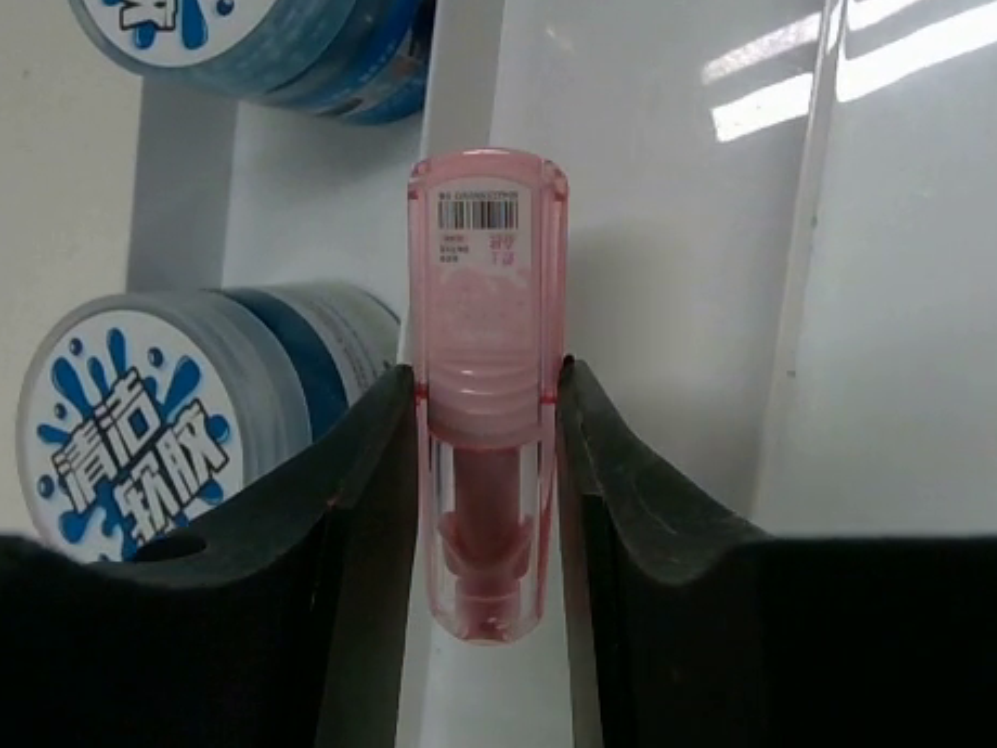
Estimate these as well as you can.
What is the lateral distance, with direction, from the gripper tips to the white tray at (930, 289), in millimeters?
91 millimeters to the right.
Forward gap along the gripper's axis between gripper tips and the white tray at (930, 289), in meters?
0.030 meters.
